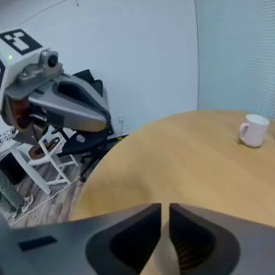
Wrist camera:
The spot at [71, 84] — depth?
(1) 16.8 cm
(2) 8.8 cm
1
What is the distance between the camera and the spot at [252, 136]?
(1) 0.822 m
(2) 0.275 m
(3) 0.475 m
2
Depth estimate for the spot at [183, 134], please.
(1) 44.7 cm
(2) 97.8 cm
1
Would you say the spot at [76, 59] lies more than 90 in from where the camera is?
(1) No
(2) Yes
1
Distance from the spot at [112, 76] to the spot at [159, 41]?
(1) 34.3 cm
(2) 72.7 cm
2
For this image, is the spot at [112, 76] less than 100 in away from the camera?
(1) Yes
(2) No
1
